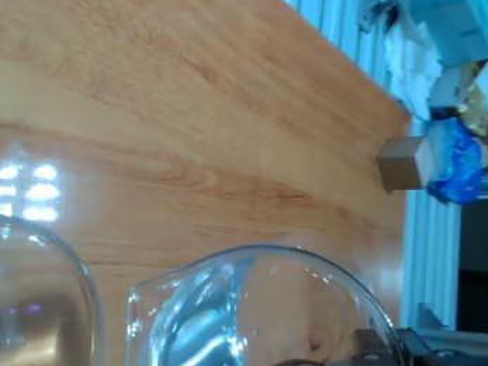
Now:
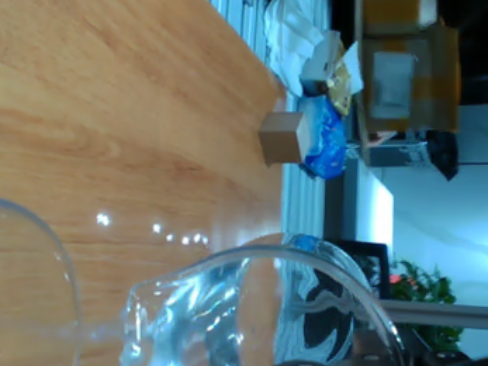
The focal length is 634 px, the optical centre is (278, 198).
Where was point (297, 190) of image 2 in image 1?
[425, 218]
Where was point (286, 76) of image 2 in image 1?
[410, 101]
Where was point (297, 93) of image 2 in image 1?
[424, 117]
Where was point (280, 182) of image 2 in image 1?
[403, 209]
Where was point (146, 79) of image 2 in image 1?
[247, 109]
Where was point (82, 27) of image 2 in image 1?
[178, 63]
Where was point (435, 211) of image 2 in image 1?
out of view
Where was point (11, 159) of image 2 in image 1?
[104, 188]
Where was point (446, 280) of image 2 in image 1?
out of view
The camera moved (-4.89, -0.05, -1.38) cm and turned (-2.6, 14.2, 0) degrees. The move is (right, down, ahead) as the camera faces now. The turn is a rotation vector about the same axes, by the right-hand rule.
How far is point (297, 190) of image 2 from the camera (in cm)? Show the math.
In image 1: (425, 218)
Lens distortion: small
With the camera's turn undone = (425, 218) rotated by (2.6, -14.2, 0) degrees = (265, 189)
Disparity in x = 265 − 297 = -32 px
Pixels from centre = 265 − 278 = -13 px
Depth = (focal length × move right − pixels from centre × move ahead) ÷ disparity = (634 × (-4.89) − (-13) × (-1.38)) ÷ (-32) = (-3100.26 − 17.94) ÷ (-32) = -3118.2 ÷ (-32) = 97.4 cm
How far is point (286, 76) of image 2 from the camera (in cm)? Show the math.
In image 1: (410, 101)
Lens distortion: small
With the camera's turn undone = (410, 101) rotated by (2.6, -14.2, 0) degrees = (251, 73)
Disparity in x = 251 − 286 = -35 px
Pixels from centre = 251 − 278 = -27 px
Depth = (focal length × move right − pixels from centre × move ahead) ÷ disparity = (634 × (-4.89) − (-27) × (-1.38)) ÷ (-35) = (-3100.26 − 37.26) ÷ (-35) = -3137.52 ÷ (-35) = 89.6 cm
